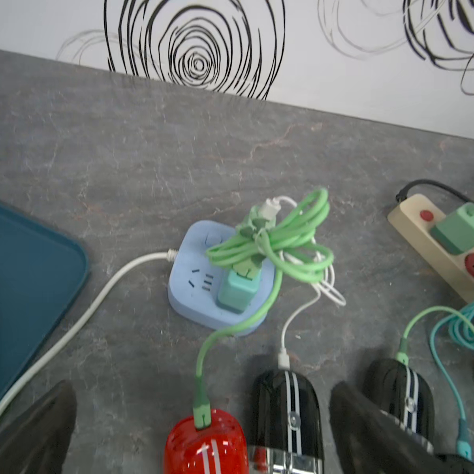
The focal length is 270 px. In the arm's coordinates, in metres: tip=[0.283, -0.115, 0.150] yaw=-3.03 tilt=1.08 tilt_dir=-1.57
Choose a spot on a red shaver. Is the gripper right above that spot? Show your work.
Red shaver: at (204, 445)
Where the gripper would land: (168, 415)
Offset right in the image ~ 0.018 m
Offset up in the image ~ -0.017 m
Image right, in the arm's axes = (cos(yaw), sin(yaw)) = (cos(-3.03), sin(-3.03)) = (-0.994, -0.111)
Image up, in the arm's axes = (-sin(yaw), cos(yaw)) = (0.111, -0.994)
Move = offset right * image right + offset up * image up = 0.018 * (-0.994, -0.111) + (-0.017) * (0.111, -0.994) = (-0.020, 0.015) m
Goal = tip + move = (0.283, -0.115) + (-0.020, 0.015) = (0.263, -0.100) m
Distance to move = sqrt((-0.020)**2 + 0.015**2) = 0.025 m
Lined up (within 0.02 m)? 0.025 >= 0.02, so no
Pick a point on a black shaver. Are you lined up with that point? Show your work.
Black shaver: at (284, 410)
Where the gripper would land: (168, 415)
Offset right in the image ~ 0.087 m
Offset up in the image ~ 0.001 m
Image right, in the arm's axes = (cos(yaw), sin(yaw)) = (cos(-3.03), sin(-3.03)) = (-0.994, -0.111)
Image up, in the arm's axes = (-sin(yaw), cos(yaw)) = (0.111, -0.994)
Move = offset right * image right + offset up * image up = 0.087 * (-0.994, -0.111) + 0.001 * (0.111, -0.994) = (-0.086, -0.011) m
Goal = tip + move = (0.283, -0.115) + (-0.086, -0.011) = (0.197, -0.126) m
Distance to move = sqrt((-0.086)**2 + (-0.011)**2) = 0.087 m
Lined up (within 0.02 m)? 0.087 >= 0.02, so no
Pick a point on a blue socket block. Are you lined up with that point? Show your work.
Blue socket block: at (189, 262)
Where the gripper would land: (168, 415)
Offset right in the image ~ 0.009 m
Offset up in the image ~ 0.116 m
Image right, in the arm's axes = (cos(yaw), sin(yaw)) = (cos(-3.03), sin(-3.03)) = (-0.994, -0.111)
Image up, in the arm's axes = (-sin(yaw), cos(yaw)) = (0.111, -0.994)
Move = offset right * image right + offset up * image up = 0.009 * (-0.994, -0.111) + 0.116 * (0.111, -0.994) = (0.004, -0.116) m
Goal = tip + move = (0.283, -0.115) + (0.004, -0.116) = (0.287, -0.231) m
Distance to move = sqrt(0.004**2 + (-0.116)**2) = 0.116 m
Lined up (within 0.02 m)? 0.116 >= 0.02, so no
